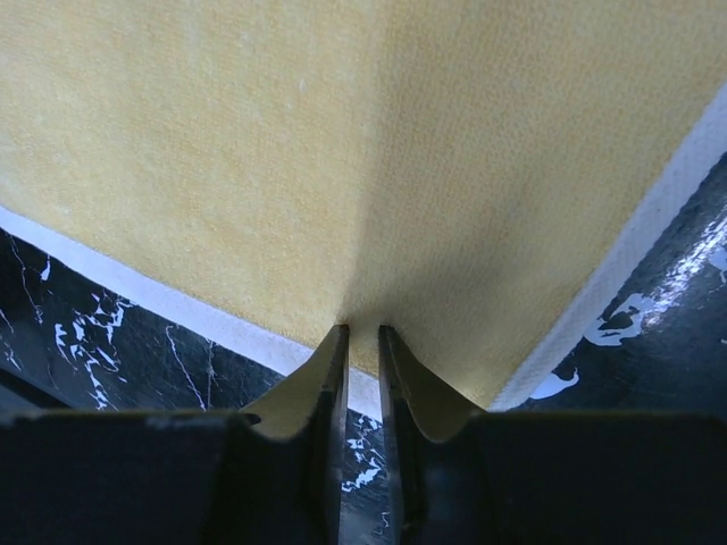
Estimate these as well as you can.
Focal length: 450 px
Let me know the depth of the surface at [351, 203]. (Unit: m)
Roughly 0.125 metres

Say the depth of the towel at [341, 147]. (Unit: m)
Roughly 0.117 metres

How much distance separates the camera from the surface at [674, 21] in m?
Roughly 0.081 metres

